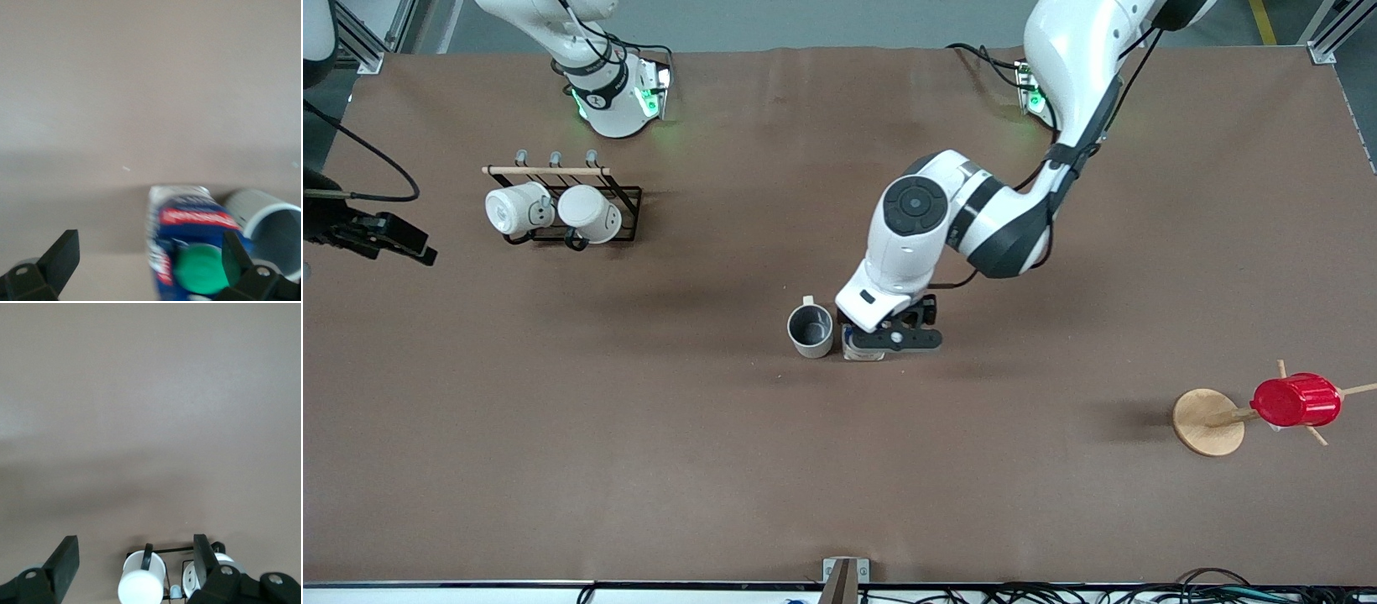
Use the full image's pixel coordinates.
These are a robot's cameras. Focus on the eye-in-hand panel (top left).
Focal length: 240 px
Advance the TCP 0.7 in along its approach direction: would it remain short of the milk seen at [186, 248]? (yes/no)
yes
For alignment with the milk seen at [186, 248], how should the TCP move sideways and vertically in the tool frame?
right by 1 in and down by 1 in
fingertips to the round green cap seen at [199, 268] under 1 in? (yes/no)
no
